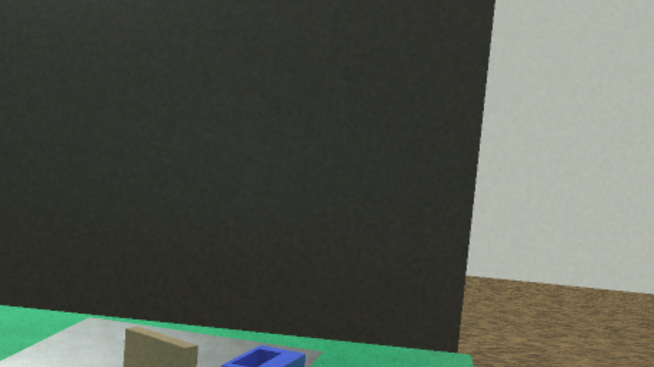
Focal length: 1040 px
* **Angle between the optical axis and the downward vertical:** 84 degrees
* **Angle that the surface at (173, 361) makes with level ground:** 90 degrees
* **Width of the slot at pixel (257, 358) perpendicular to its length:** 0.029 metres
